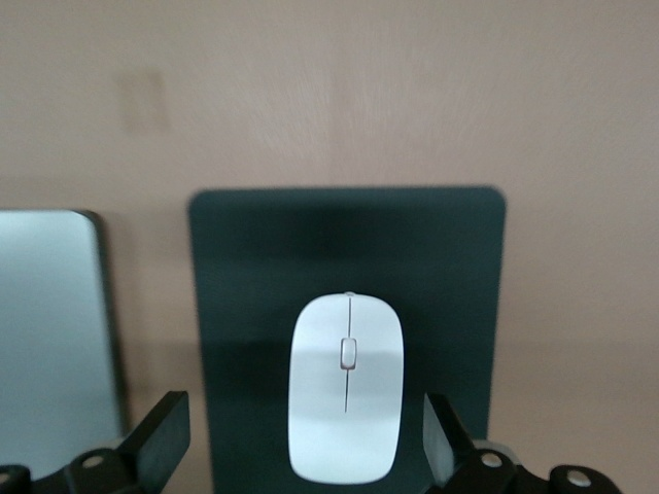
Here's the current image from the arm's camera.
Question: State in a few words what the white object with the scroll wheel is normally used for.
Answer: controlling a computer's pointer

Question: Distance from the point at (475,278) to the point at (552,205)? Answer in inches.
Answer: 2.1

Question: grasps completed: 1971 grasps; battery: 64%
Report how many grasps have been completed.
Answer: 1971 grasps

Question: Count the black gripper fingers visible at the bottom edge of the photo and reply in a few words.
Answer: two gripper fingers

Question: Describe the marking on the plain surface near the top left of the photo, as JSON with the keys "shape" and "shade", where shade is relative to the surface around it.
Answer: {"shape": "rectangular", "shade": "slightly darker"}

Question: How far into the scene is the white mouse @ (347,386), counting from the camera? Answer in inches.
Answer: 8.4

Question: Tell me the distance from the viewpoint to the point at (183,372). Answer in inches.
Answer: 8.7

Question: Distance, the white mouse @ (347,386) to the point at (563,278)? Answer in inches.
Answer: 5.1

